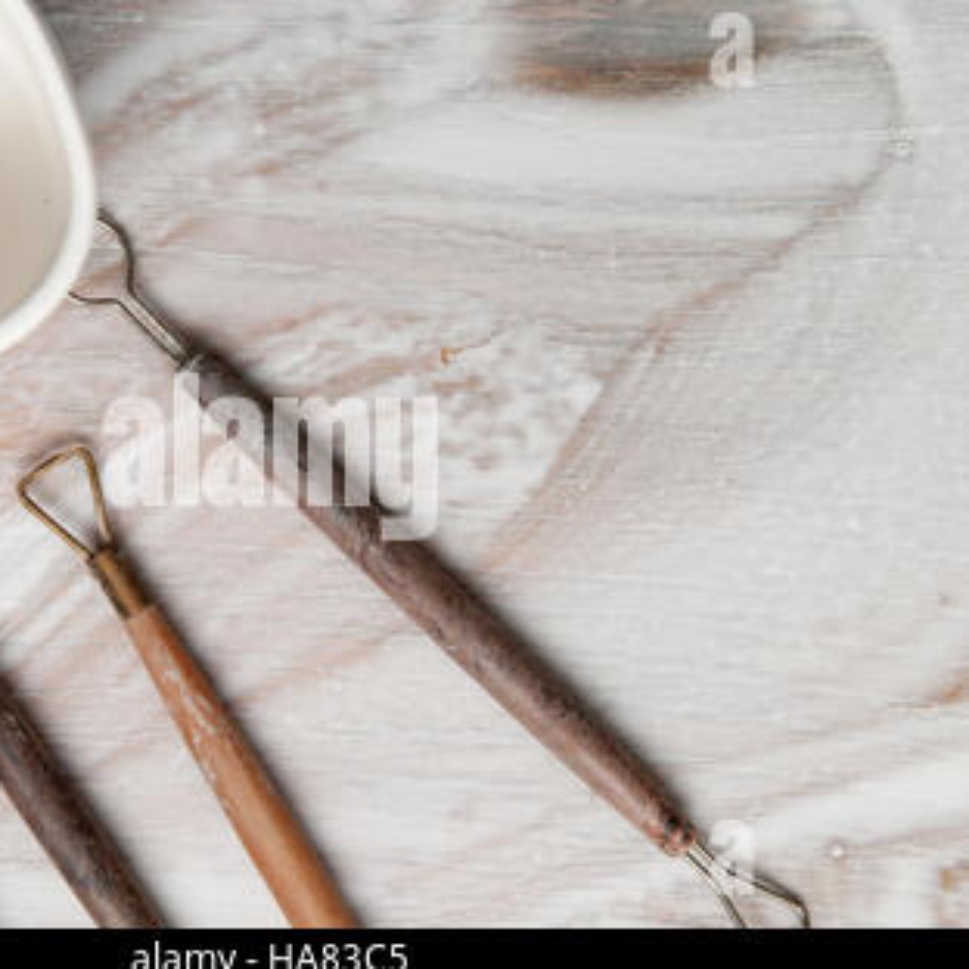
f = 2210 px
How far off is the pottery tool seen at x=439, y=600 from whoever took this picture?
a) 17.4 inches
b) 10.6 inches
a)
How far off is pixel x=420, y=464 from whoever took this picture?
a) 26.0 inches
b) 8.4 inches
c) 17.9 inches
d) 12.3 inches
c)
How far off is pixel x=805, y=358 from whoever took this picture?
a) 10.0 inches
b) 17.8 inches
b)
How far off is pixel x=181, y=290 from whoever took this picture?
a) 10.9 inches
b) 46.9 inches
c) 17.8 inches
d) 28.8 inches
c)
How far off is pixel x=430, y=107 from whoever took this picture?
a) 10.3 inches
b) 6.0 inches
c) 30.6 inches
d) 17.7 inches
d)
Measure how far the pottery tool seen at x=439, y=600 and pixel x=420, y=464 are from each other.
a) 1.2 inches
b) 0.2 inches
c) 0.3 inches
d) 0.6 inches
a)
